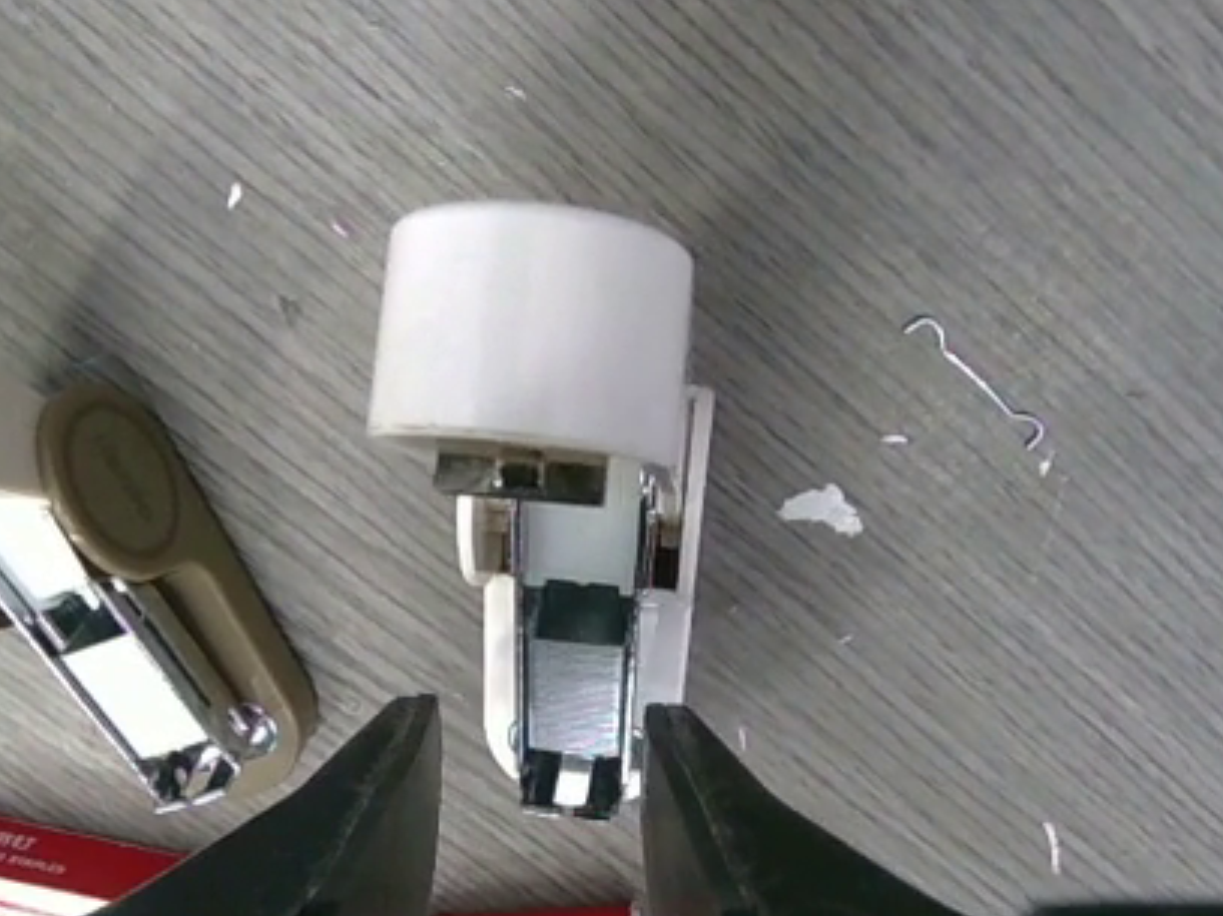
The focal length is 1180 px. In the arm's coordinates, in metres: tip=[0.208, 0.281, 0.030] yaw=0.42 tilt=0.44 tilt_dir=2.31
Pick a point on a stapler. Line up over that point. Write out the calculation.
Stapler: pixel (52, 518)
Where the gripper would land: (540, 715)
Gap right in the picture ~ -0.057 m
Gap up in the picture ~ 0.027 m
Picture right, in the arm's axes = (cos(yaw), sin(yaw)) = (cos(0.42), sin(0.42)) = (0.913, 0.408)
Picture up, in the arm's axes = (-sin(yaw), cos(yaw)) = (-0.408, 0.913)
Move = gap right * picture right + gap up * picture up = -0.057 * (0.913, 0.408) + 0.027 * (-0.408, 0.913) = (-0.063, 0.001) m
New position = tip + move = (0.208, 0.281) + (-0.063, 0.001) = (0.145, 0.282) m
Distance to move = sqrt((-0.063)**2 + 0.001**2) = 0.063 m
Lined up before the move (within 0.02 m)? 0.063 >= 0.02, so no
